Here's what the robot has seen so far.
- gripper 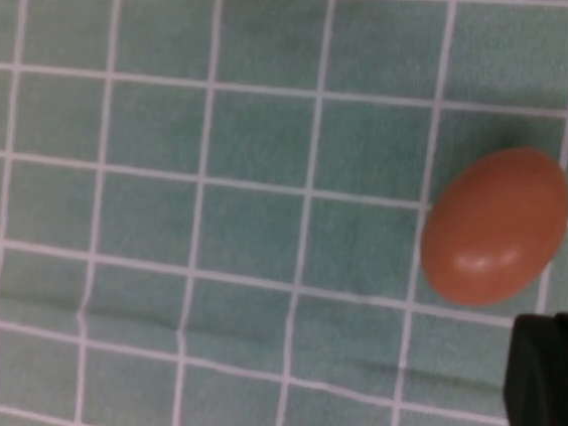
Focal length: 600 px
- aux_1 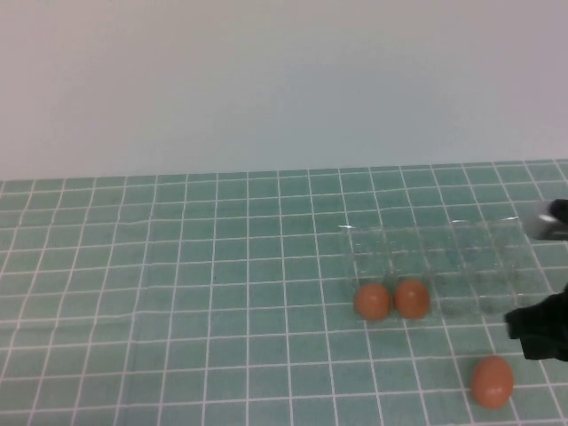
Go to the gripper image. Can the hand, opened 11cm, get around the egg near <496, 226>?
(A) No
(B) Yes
(B) Yes
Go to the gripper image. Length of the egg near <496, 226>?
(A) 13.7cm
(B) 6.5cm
(B) 6.5cm
